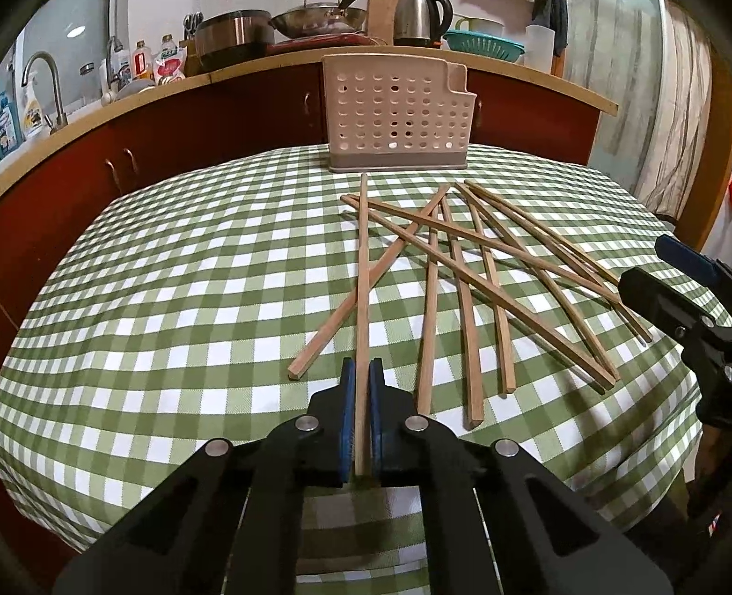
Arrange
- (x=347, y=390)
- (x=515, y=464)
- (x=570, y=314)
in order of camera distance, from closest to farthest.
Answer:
(x=515, y=464) < (x=347, y=390) < (x=570, y=314)

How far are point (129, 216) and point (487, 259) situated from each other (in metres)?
0.438

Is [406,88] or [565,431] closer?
[565,431]

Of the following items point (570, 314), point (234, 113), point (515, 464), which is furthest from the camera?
point (234, 113)

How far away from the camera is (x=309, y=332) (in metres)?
0.157

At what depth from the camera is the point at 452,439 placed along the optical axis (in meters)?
0.070

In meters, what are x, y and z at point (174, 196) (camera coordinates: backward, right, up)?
(-0.314, -0.262, 0.138)

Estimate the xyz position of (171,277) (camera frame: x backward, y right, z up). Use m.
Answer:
(-0.193, -0.155, 0.016)

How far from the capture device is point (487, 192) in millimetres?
269

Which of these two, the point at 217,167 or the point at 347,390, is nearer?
the point at 347,390

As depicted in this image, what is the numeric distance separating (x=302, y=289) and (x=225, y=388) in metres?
0.080

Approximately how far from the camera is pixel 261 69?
553mm

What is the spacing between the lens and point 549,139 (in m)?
0.543

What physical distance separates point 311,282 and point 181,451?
0.130 metres

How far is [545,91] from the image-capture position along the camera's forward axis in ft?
1.496

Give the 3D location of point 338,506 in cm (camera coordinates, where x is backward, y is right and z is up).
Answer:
(-9.3, -1.1, -8.4)

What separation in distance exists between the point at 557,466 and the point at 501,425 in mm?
39

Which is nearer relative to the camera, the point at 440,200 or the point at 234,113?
the point at 440,200

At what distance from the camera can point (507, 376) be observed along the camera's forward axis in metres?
0.129

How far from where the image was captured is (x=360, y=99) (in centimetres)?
26.1

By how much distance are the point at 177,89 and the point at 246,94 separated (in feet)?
0.688

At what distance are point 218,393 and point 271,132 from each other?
2.640 feet

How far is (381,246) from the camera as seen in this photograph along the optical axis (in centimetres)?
21.6
